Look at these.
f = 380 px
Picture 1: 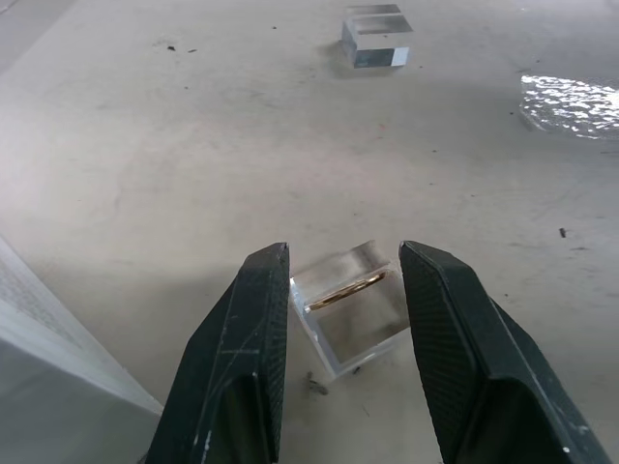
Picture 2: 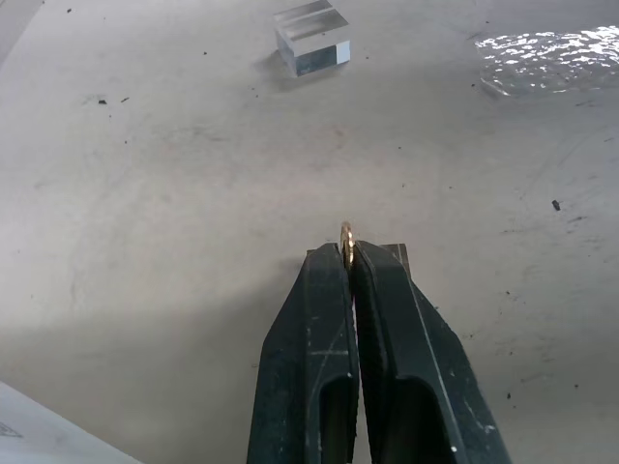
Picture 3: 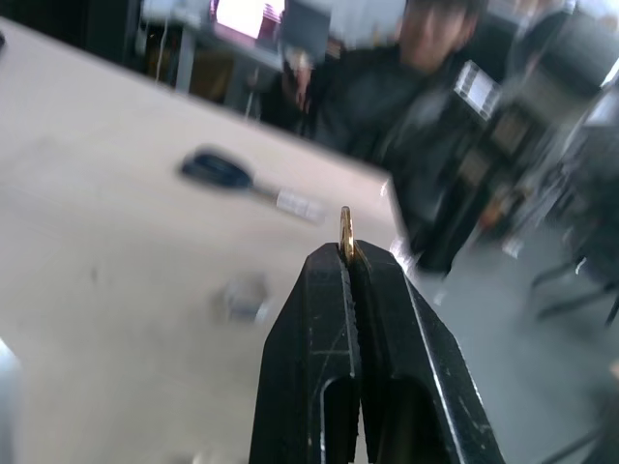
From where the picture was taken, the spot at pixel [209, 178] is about 42.0 centimeters away.
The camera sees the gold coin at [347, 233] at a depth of 9.9 centimeters.
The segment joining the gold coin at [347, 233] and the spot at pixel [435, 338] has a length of 4.2 centimeters.
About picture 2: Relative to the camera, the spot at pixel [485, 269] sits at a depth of 11.9 centimeters.
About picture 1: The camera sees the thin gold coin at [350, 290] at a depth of 12.1 centimeters.
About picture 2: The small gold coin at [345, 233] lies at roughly 11.0 centimeters from the camera.
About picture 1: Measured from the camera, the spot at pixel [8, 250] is 12.9 centimeters away.
